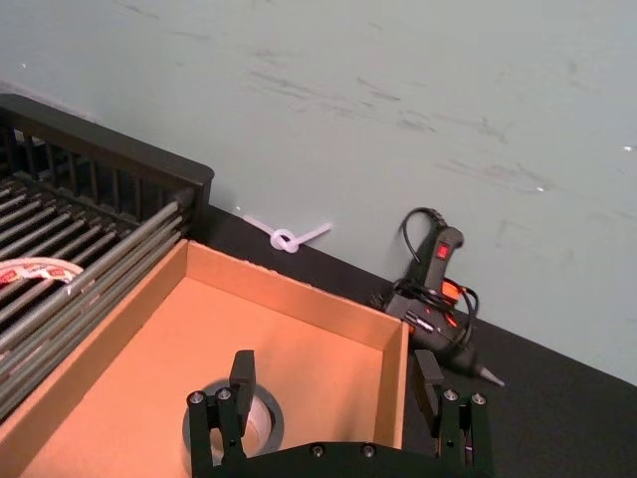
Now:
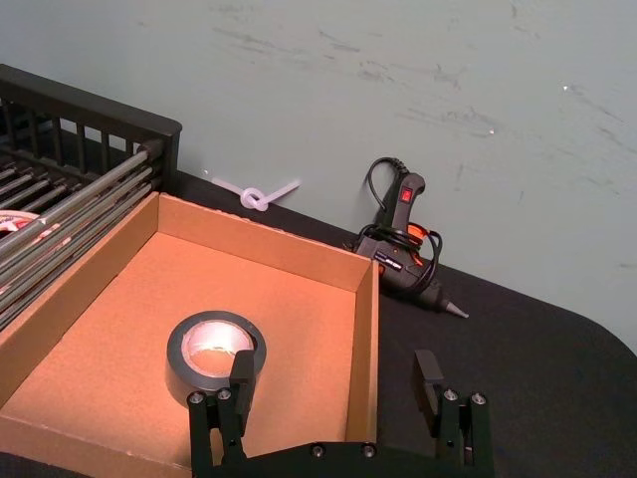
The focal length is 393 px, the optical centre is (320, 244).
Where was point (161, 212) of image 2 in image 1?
[190, 259]
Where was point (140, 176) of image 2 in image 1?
[171, 226]
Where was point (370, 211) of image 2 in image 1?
[403, 260]
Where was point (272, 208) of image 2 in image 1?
[302, 249]
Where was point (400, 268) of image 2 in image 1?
[432, 330]
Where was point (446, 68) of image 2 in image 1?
[493, 121]
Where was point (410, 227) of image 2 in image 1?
[445, 284]
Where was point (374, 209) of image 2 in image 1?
[408, 259]
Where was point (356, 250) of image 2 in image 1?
[386, 307]
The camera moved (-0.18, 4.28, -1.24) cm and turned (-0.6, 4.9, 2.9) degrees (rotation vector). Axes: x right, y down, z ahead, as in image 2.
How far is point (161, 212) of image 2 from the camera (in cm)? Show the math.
Same point in image 1: (190, 259)
Lens distortion: small
Corrected for the turn = (190, 259) rotated by (0.6, -4.9, -2.9) degrees = (152, 263)
Shift in y = 263 - 212 = 51 px
Pixels from centre = 263 - 244 = 19 px
Depth = (focal length * move down - pixels from centre * move ahead) / shift = (393 * 4.28 - 19 * (-1.24)) / 51 = (1682.04 - (-23.56)) / 51 = 1705.6 / 51 = 33.4 cm
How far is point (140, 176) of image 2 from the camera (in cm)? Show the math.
Same point in image 1: (171, 226)
Lens distortion: small
Corrected for the turn = (171, 226) rotated by (0.6, -4.9, -2.9) degrees = (130, 230)
Shift in y = 230 - 176 = 54 px
Pixels from centre = 230 - 244 = -14 px
Depth = (focal length * move down - pixels from centre * move ahead) / shift = (393 * 4.28 - (-14) * (-1.24)) / 54 = (1682.04 - 17.36) / 54 = 1664.68 / 54 = 30.8 cm
